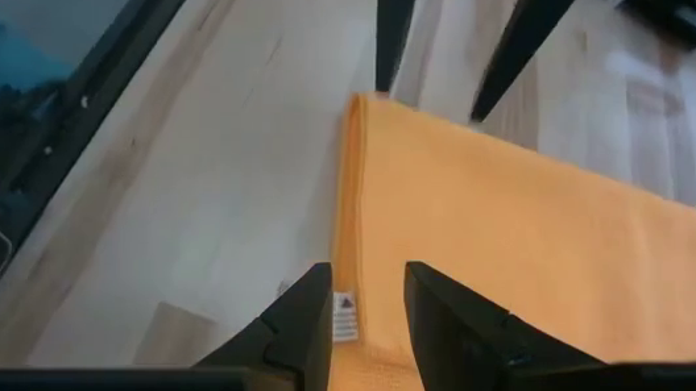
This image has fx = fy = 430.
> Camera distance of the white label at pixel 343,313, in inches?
I'd estimate 7.5 in.
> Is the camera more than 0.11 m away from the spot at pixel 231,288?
Yes
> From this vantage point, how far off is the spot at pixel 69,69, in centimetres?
It's roughly 18.3 cm from the lens.
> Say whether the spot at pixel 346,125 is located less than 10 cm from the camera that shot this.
No
